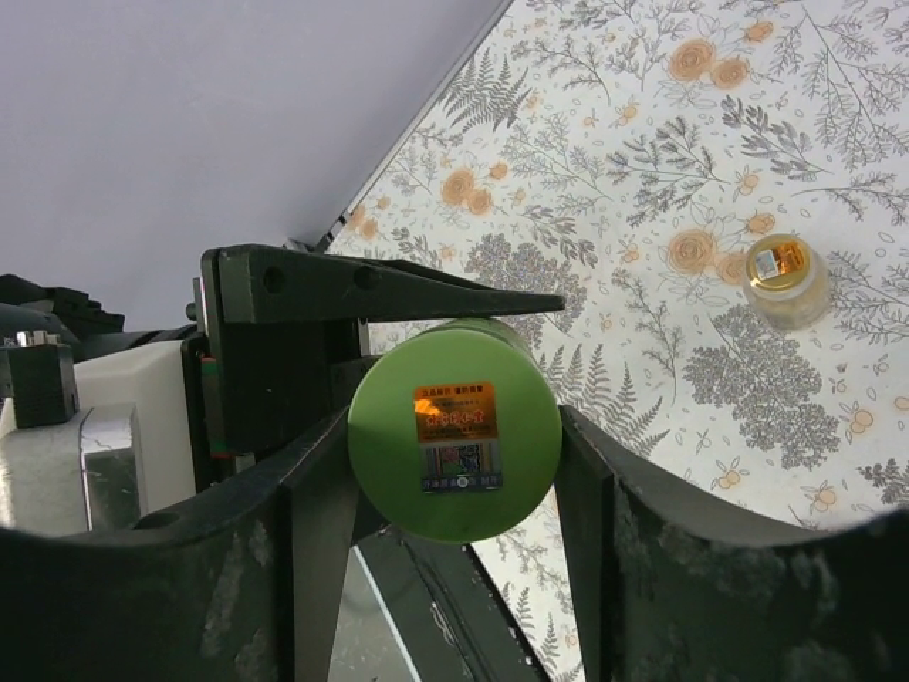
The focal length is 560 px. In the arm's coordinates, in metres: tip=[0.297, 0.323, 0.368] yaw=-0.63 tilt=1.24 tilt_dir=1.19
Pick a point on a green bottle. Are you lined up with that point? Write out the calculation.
Green bottle: pixel (452, 419)
Spot straight below the gripper: (453, 419)
Gap right in the picture ~ 0.014 m
Gap up in the picture ~ -0.004 m
Picture right, in the arm's axes = (cos(yaw), sin(yaw)) = (cos(-0.63), sin(-0.63)) = (0.808, -0.589)
Picture up, in the arm's axes = (-sin(yaw), cos(yaw)) = (0.589, 0.808)
Move = gap right * picture right + gap up * picture up = 0.014 * (0.808, -0.589) + (-0.004) * (0.589, 0.808) = (0.009, -0.011) m
New position = tip + move = (0.297, 0.323) + (0.009, -0.011) = (0.306, 0.312) m
Distance to move = sqrt(0.009**2 + (-0.011)**2) = 0.014 m
Lined up (within 0.02 m)? 0.014 < 0.02, so yes
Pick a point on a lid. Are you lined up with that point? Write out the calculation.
Lid: pixel (777, 262)
Spot straight below the gripper: (453, 419)
Gap right in the picture ~ 0.067 m
Gap up in the picture ~ 0.123 m
Picture right, in the arm's axes = (cos(yaw), sin(yaw)) = (cos(-0.63), sin(-0.63)) = (0.808, -0.589)
Picture up, in the arm's axes = (-sin(yaw), cos(yaw)) = (0.589, 0.808)
Move = gap right * picture right + gap up * picture up = 0.067 * (0.808, -0.589) + 0.123 * (0.589, 0.808) = (0.127, 0.060) m
New position = tip + move = (0.297, 0.323) + (0.127, 0.060) = (0.424, 0.383) m
Distance to move = sqrt(0.127**2 + 0.060**2) = 0.140 m
Lined up (within 0.02 m)? 0.140 >= 0.02, so no
